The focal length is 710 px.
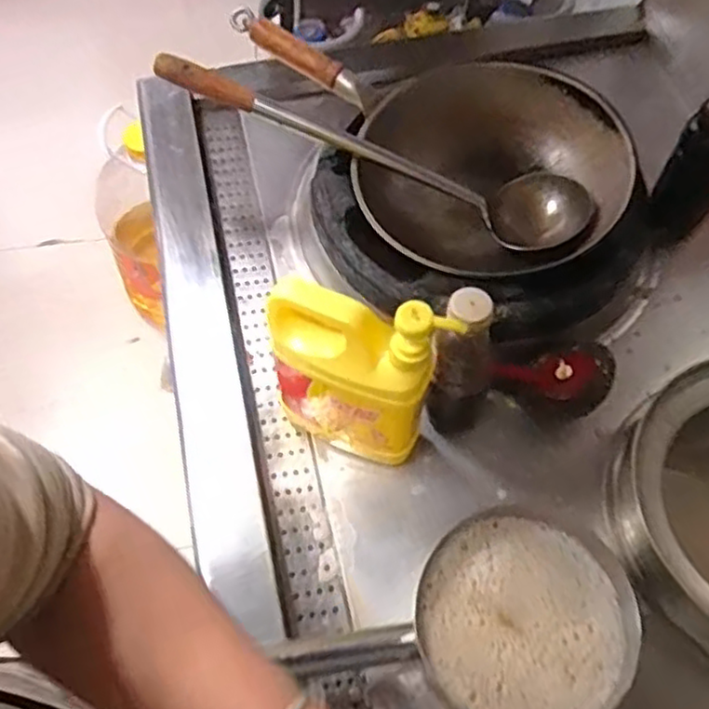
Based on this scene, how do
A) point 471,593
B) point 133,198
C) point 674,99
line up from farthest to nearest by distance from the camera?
1. point 133,198
2. point 674,99
3. point 471,593

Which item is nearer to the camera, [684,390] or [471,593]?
[471,593]

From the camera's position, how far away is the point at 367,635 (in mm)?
607

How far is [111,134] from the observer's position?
4.313 feet

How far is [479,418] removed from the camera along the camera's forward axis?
77.4 cm

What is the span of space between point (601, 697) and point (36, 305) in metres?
1.499

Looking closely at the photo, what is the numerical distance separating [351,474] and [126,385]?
102.7 centimetres

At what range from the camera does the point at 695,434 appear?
784 millimetres

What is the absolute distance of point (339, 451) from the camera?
29.60 inches

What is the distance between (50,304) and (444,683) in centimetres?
140.5

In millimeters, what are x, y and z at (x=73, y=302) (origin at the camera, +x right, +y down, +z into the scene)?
(-669, -123, 1691)

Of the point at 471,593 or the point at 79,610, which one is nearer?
the point at 79,610

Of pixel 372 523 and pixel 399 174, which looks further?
pixel 399 174

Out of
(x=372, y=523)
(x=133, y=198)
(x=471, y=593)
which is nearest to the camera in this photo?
(x=471, y=593)

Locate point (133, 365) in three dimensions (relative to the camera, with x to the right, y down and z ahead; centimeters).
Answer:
(-50.2, 2.4, 161.5)

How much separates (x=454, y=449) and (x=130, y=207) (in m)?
1.052

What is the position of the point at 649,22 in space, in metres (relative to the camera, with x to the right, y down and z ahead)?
(0.453, -0.508, 1.089)

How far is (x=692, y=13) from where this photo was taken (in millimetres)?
1271

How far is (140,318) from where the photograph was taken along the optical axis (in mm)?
1689

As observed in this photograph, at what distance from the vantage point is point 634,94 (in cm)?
108.3

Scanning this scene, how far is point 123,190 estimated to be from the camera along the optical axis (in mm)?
1483

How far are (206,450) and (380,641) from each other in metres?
0.396

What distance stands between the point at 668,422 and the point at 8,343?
1.426 metres
